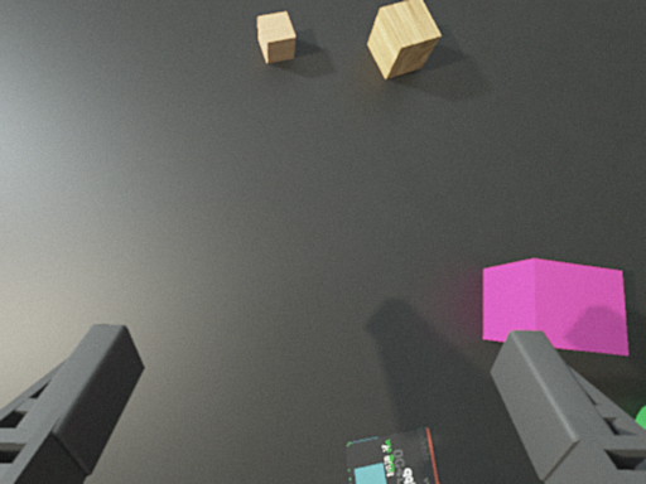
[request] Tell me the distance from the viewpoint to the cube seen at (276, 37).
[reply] 233mm
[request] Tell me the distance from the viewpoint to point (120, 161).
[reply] 222mm
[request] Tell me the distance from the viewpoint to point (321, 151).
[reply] 242mm
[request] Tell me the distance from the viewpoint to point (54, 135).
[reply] 220mm
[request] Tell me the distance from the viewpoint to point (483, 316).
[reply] 234mm
